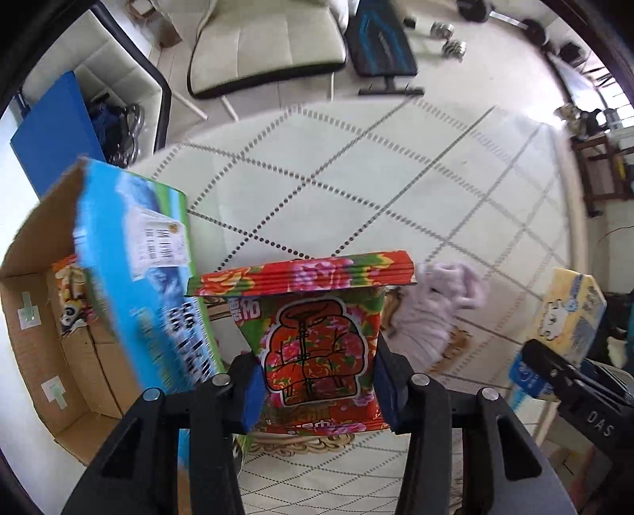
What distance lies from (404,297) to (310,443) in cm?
16.2

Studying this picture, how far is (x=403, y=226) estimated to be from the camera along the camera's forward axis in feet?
0.522

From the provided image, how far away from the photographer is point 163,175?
153mm

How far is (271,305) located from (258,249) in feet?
0.268

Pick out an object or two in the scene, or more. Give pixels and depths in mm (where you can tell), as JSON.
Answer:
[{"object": "red flowered snack bag", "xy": [317, 337], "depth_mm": 94}, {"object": "open cardboard box", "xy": [47, 316]}, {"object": "crumpled lilac cloth", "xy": [435, 308], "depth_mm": 166}, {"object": "weight bench", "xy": [380, 48]}, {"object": "round table", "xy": [356, 166], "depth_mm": 154}]

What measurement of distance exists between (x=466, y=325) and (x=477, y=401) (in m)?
0.125

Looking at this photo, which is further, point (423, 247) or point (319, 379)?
point (423, 247)

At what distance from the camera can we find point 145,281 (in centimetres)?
10.7

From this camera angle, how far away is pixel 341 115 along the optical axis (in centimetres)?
14.9

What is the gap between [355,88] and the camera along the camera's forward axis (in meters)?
0.775

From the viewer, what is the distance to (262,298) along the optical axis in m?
0.087

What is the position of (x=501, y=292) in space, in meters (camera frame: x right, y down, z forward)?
(0.156, 0.019, 0.166)

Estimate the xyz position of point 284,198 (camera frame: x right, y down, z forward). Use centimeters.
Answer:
(-2.4, -4.8, 15.7)

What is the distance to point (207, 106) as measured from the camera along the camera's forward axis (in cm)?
78.3

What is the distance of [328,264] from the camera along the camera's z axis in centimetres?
7.7

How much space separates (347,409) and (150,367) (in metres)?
0.103

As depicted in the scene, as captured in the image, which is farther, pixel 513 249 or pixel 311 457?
pixel 311 457

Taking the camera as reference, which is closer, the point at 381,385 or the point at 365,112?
the point at 381,385
